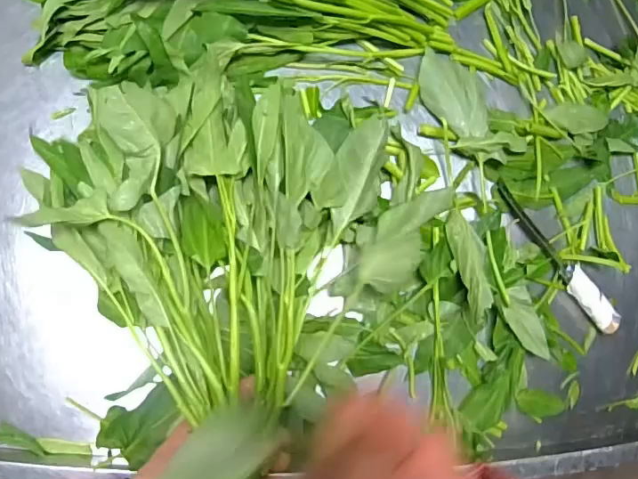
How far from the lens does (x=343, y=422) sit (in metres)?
0.22

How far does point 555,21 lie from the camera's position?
0.59 m

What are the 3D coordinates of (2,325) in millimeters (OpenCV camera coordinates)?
(-283, 75, 428)

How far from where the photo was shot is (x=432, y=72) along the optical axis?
1.704 ft

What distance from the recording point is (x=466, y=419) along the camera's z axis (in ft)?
1.58

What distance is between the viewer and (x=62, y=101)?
0.46 meters

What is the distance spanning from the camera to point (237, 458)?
0.21 m

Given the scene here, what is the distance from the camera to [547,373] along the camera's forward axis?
20.50 inches

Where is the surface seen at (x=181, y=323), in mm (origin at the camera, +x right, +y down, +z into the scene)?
(-99, 61, 383)

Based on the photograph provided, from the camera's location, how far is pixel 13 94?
45.3 centimetres

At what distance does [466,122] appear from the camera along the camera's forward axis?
50.8 centimetres
